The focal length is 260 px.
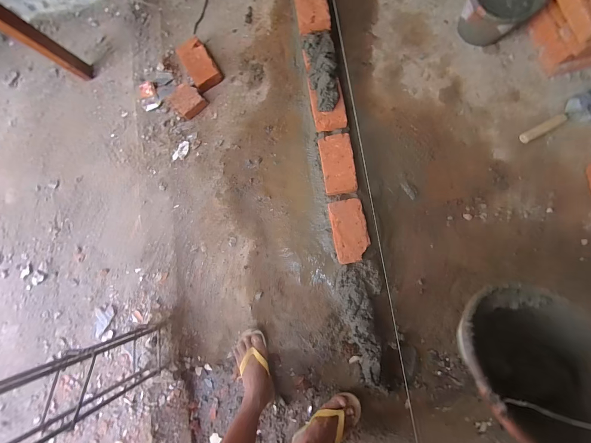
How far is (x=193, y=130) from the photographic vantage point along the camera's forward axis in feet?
3.263

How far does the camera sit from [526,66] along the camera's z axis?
0.864 metres

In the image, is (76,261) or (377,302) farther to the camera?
(76,261)

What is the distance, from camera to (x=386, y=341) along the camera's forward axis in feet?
2.644

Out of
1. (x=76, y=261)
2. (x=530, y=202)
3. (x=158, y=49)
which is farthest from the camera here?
(x=158, y=49)

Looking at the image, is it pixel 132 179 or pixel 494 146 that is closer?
pixel 494 146

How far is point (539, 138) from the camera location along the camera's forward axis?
0.822 metres

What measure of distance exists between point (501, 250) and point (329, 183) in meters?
0.566

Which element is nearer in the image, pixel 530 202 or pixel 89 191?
pixel 530 202

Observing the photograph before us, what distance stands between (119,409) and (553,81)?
1758 millimetres

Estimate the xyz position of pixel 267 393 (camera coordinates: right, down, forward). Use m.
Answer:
(-0.085, 0.518, 0.787)

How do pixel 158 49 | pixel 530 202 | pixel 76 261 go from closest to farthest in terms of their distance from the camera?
pixel 530 202 → pixel 76 261 → pixel 158 49

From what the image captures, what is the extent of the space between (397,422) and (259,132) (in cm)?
105.9

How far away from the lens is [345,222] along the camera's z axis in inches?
31.97

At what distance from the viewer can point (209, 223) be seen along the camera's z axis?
36.91 inches

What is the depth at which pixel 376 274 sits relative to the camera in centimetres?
81.2

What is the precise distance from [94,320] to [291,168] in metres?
0.875

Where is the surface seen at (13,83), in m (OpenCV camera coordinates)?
(-1.188, -0.581, 1.101)

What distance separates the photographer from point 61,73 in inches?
41.93

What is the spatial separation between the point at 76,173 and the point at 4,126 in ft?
1.370

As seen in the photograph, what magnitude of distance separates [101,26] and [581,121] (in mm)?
1805

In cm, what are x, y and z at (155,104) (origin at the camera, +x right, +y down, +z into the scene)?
(-53.9, -44.7, 100.2)

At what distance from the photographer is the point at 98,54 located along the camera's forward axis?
104.9 centimetres
